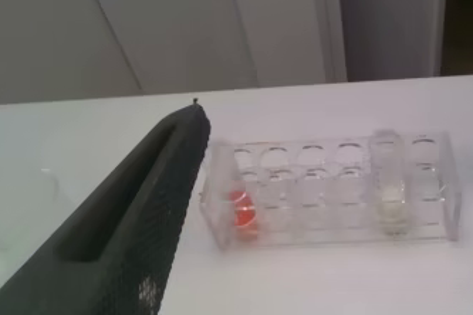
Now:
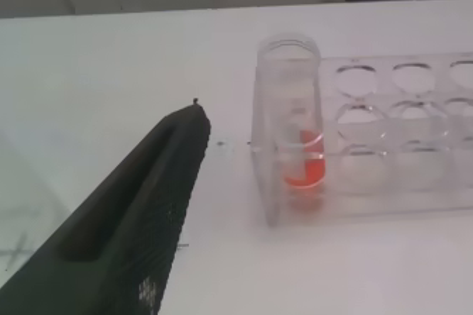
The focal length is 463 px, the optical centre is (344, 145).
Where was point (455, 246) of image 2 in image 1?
[334, 267]
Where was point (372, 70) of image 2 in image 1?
[286, 151]
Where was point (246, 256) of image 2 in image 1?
[203, 269]
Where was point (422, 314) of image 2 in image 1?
[302, 309]
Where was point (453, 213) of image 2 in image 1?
[339, 245]
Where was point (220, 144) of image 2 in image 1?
[199, 195]
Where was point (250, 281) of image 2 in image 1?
[203, 285]
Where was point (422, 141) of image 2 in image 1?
[321, 197]
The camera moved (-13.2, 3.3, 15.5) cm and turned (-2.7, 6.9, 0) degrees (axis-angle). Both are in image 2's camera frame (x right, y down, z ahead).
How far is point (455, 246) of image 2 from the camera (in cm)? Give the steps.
In image 1: (334, 267)
Lens distortion: small
Corrected for the turn = (334, 267) rotated by (2.7, -6.9, 0) degrees = (278, 245)
Shift in x = 278 - 455 = -177 px
Pixels from centre = 278 - 344 = -66 px
Depth = (focal length * move right - pixels from centre * move ahead) / shift = (463 * (-13.2) - (-66) * 15.5) / (-177) = (-6111.6 - (-1023)) / (-177) = -5088.6 / (-177) = 28.7 cm
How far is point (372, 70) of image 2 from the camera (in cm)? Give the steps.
In image 1: (286, 151)
Lens distortion: small
Corrected for the turn = (286, 151) rotated by (2.7, -6.9, 0) degrees = (228, 129)
Shift in x = 228 - 372 = -144 px
Pixels from centre = 228 - 344 = -116 px
Depth = (focal length * move right - pixels from centre * move ahead) / shift = (463 * (-13.2) - (-116) * 15.5) / (-144) = (-6111.6 - (-1798)) / (-144) = -4313.6 / (-144) = 30.0 cm
